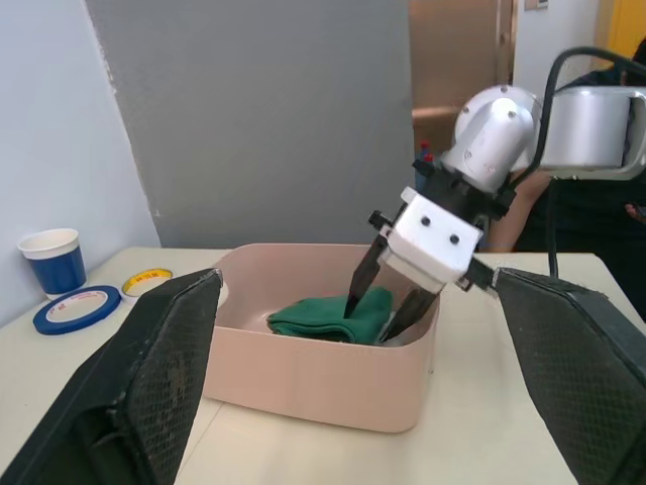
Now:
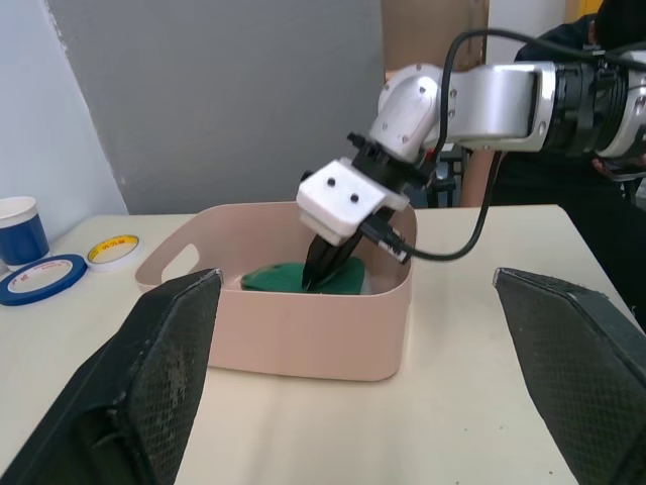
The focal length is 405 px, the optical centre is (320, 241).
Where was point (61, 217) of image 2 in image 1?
[97, 248]
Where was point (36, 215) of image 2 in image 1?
[77, 247]
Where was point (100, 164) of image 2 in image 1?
[137, 198]
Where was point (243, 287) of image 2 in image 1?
[269, 323]
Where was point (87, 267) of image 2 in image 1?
[121, 299]
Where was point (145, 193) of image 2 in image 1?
[178, 227]
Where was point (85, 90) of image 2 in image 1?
[129, 130]
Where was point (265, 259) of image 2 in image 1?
[294, 298]
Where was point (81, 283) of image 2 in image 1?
[114, 315]
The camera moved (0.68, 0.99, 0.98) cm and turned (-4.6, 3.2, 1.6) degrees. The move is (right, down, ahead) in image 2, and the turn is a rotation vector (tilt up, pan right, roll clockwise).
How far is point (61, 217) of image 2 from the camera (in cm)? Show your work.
Match in image 1: (97, 248)
Lens distortion: small
With the camera's turn undone = (97, 248) rotated by (4.6, -3.2, -1.6) degrees = (66, 222)
Shift in x = 66 - 61 = 5 px, too small to triangulate
Depth ≈ 70.7 cm
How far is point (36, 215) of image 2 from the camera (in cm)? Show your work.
Match in image 1: (77, 247)
Lens distortion: small
With the camera's turn undone = (77, 247) rotated by (4.6, -3.2, -1.6) degrees = (45, 221)
Shift in x = 45 - 36 = 9 px, too small to triangulate
Depth ≈ 59.9 cm
